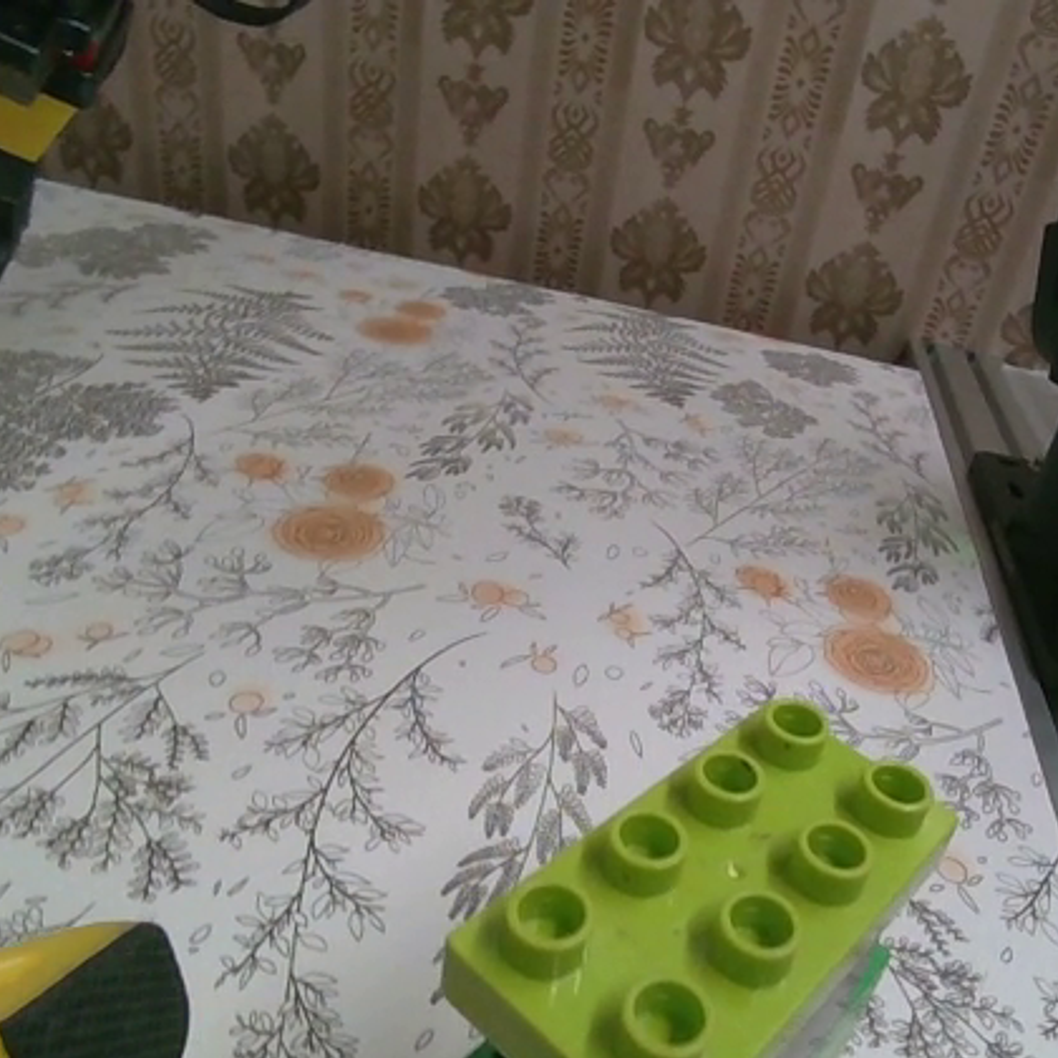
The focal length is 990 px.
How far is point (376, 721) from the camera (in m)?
0.279
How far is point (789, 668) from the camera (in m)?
0.337
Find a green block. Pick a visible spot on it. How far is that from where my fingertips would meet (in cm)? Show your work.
Where the fingertips would meet: pixel (654, 965), depth ≈ 9.4 cm
Green block: pixel (646, 971), depth ≈ 10.2 cm
Ahead = object depth − fingertip depth = 10.2 − 9.4 = 0.8 cm
Right of the fingertips ≈ -0.1 cm
Down from the fingertips ≈ 0.4 cm
Total distance = √(ahead² + right² + down²) = √(0.8² + (-0.1)² + 0.4²) = 0.9 cm
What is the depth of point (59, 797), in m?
0.237
